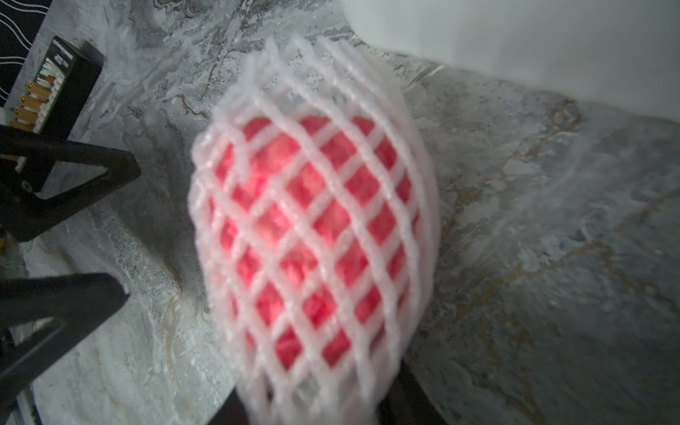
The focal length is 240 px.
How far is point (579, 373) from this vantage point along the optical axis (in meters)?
0.088

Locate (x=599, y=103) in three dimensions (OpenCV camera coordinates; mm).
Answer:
(100, -40, 97)

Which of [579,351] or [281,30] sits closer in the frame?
[579,351]

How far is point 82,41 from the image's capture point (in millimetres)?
248

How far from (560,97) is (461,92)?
0.037m

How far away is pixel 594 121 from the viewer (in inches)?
3.80

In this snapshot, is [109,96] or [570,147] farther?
[109,96]

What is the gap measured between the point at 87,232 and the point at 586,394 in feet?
1.039

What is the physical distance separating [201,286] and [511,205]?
168 millimetres

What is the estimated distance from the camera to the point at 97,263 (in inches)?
7.14

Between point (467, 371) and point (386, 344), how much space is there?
0.175 feet

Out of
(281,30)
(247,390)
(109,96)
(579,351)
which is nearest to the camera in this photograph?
(247,390)

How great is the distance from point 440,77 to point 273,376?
0.132m

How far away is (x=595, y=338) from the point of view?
0.088m

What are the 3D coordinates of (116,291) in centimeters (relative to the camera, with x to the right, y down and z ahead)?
(-8.1, 2.6, 8.3)

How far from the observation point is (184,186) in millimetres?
163

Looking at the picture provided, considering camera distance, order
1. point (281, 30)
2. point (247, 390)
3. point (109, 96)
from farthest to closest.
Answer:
1. point (109, 96)
2. point (281, 30)
3. point (247, 390)

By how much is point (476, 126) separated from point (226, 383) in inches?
6.89

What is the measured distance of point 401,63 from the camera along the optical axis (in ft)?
0.408

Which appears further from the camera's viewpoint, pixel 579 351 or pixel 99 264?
pixel 99 264

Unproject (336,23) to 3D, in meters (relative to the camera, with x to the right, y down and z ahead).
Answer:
(-0.002, -0.106, 0.142)

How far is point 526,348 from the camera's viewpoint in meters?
0.093

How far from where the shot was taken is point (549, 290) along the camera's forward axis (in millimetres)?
93
